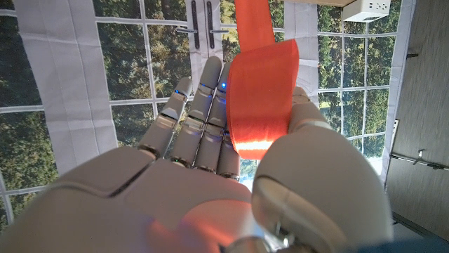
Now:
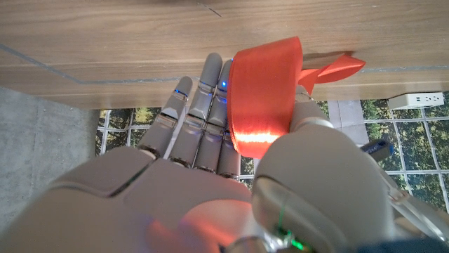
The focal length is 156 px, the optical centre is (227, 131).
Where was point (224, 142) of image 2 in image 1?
moved
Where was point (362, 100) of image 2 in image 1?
[319, 6]
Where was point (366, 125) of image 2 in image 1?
[318, 38]
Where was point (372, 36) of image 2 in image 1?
out of view
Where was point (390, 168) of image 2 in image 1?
[331, 85]
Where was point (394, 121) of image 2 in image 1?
[343, 36]
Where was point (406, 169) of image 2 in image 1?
[343, 86]
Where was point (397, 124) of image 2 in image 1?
[345, 39]
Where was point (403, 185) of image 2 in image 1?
[338, 102]
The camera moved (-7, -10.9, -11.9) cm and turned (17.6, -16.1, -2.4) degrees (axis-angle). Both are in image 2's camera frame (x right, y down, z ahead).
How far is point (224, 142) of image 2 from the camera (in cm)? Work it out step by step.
In image 1: it moved, so can't triangulate
Depth ≈ 11.7 cm
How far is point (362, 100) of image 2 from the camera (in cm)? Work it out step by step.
In image 1: (319, 6)
Lens distortion: small, but non-square pixels can throw off triangulation
Depth ≈ 68.3 cm
